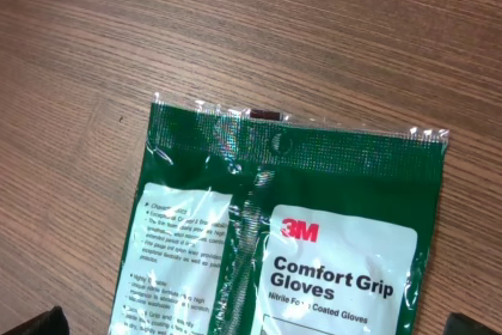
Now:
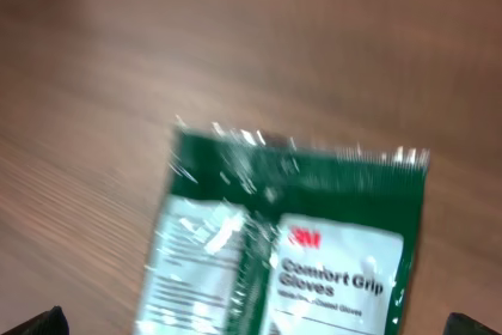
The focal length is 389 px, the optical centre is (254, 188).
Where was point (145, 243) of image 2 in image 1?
[121, 237]
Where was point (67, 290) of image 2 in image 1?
[37, 288]
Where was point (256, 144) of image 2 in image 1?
[243, 118]
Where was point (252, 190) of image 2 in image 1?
[239, 173]
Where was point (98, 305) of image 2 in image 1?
[70, 305]
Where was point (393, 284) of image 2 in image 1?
[406, 286]
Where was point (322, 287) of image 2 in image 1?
[320, 289]
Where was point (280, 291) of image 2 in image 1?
[271, 293]
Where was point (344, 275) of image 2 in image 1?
[347, 275]
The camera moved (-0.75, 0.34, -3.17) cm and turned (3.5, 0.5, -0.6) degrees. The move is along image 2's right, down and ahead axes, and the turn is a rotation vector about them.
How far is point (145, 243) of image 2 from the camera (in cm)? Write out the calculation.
In image 1: (121, 237)
Lens distortion: small
Without the rotation = (121, 237) rotated by (-3.5, -0.5, 0.6) degrees = (115, 260)
Parallax in x = 115 - 145 = -30 px
Pixels from centre = 115 - 254 = -139 px
Depth = (focal length * move right - pixels from centre * move ahead) / parallax = (389 * (-0.75) - (-139) * (-3.17)) / (-30) = (-291.75 - 440.63) / (-30) = -732.38 / (-30) = 24.4 cm
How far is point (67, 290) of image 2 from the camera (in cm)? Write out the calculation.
In image 1: (37, 288)
Lens distortion: small
Without the rotation = (37, 288) rotated by (-3.5, -0.5, 0.6) degrees = (27, 312)
Parallax in x = 27 - 67 = -40 px
Pixels from centre = 27 - 254 = -227 px
Depth = (focal length * move right - pixels from centre * move ahead) / parallax = (389 * (-0.75) - (-227) * (-3.17)) / (-40) = (-291.75 - 719.59) / (-40) = -1011.34 / (-40) = 25.3 cm
